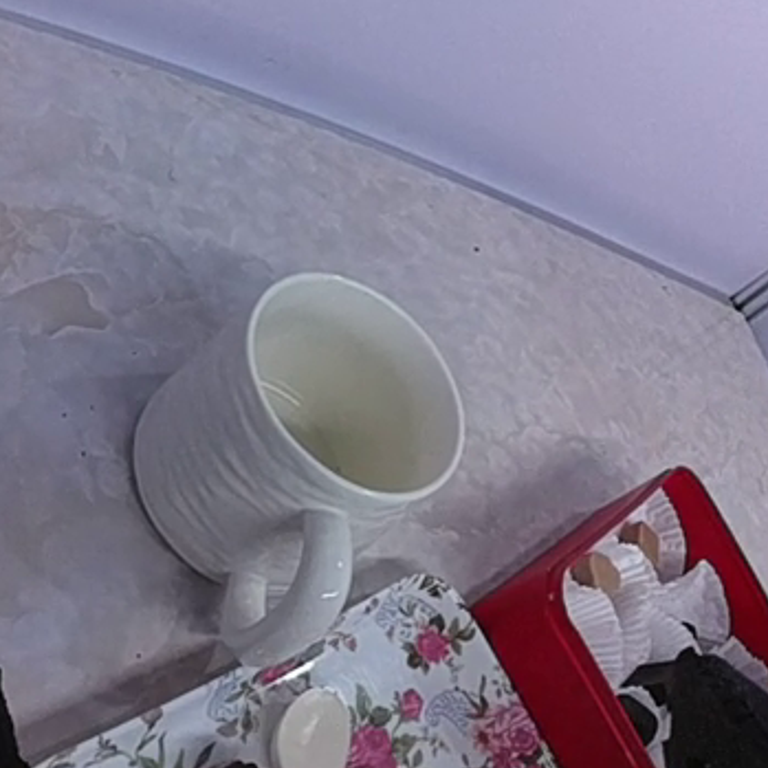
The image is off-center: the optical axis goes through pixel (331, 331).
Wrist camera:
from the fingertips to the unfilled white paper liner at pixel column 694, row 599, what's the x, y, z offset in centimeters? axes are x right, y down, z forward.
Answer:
(21.2, 10.7, 31.1)
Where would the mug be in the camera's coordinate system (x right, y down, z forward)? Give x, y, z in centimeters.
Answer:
(-0.6, 1.7, 30.8)
